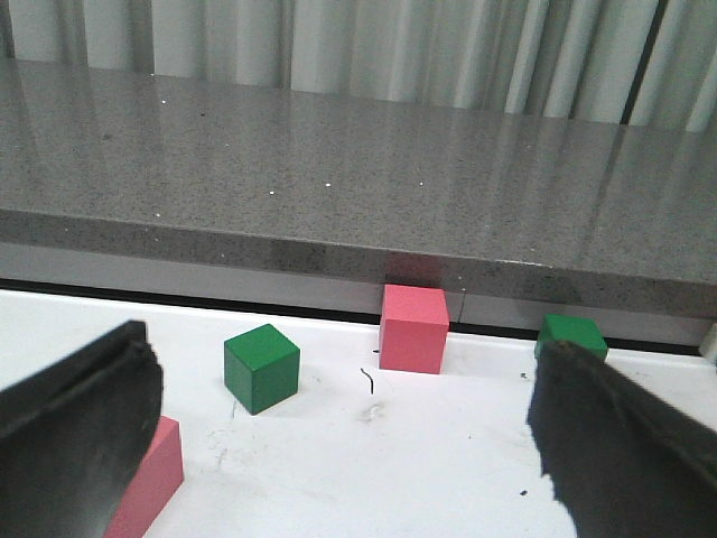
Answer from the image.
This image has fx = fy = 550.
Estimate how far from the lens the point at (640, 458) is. About 75 millimetres.
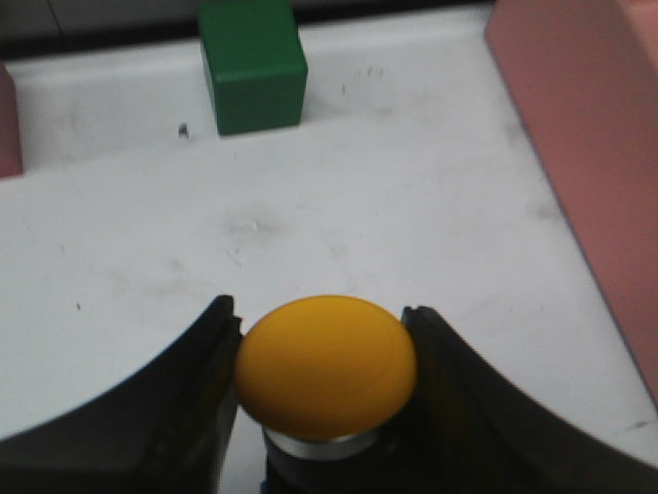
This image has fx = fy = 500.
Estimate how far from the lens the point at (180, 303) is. About 252 millimetres.
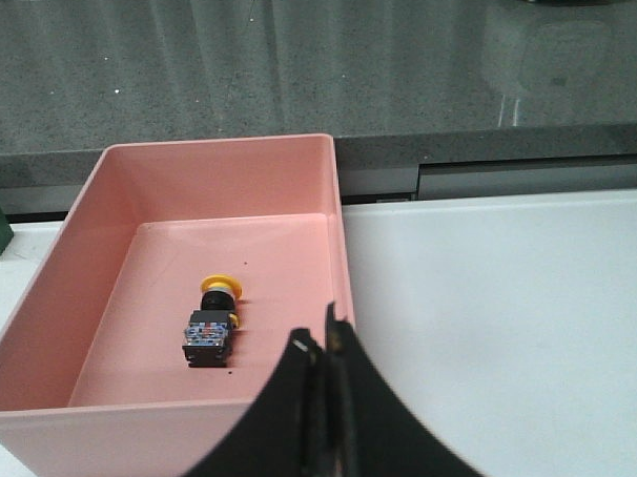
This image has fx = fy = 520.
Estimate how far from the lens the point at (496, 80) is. About 652 millimetres.
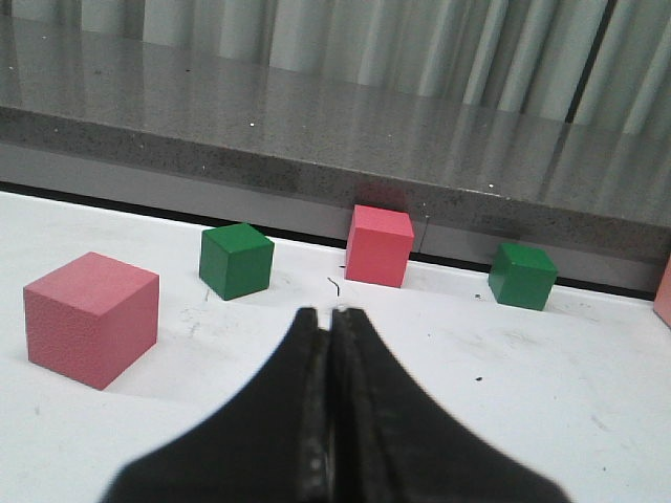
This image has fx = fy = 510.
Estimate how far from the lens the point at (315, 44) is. About 1101 millimetres.
